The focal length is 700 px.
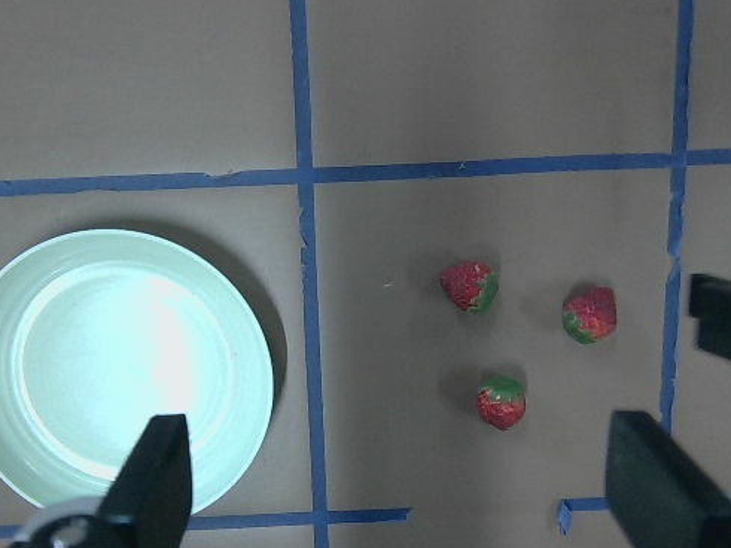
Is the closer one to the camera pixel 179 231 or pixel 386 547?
pixel 179 231

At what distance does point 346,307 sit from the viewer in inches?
17.97

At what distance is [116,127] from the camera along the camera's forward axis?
42.6 cm

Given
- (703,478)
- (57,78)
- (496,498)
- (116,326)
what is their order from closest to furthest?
1. (703,478)
2. (57,78)
3. (116,326)
4. (496,498)

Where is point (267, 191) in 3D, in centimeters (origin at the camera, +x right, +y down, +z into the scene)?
(-6.2, -5.2, 43.9)

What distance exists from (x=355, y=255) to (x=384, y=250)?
1.9 cm

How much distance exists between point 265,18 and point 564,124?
196mm

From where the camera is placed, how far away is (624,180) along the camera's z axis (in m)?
0.449

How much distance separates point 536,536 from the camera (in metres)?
0.496

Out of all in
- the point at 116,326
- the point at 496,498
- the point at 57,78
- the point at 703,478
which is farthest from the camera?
the point at 496,498

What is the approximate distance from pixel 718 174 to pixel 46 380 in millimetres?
454

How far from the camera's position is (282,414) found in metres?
0.469

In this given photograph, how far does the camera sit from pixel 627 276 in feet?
1.515

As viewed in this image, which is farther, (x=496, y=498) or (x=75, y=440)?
(x=496, y=498)

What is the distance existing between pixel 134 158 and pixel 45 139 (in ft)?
0.183

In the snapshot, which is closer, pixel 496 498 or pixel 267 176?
pixel 267 176

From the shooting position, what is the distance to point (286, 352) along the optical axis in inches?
18.12

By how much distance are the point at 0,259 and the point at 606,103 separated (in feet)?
1.300

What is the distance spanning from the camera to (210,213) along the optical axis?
44.0 cm

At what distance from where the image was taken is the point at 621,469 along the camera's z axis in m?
0.141

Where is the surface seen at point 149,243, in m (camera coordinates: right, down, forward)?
(-0.132, -0.019, 0.423)

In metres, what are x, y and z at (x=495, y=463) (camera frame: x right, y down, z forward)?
(0.089, 0.130, 0.483)

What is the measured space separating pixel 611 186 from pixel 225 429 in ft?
0.968
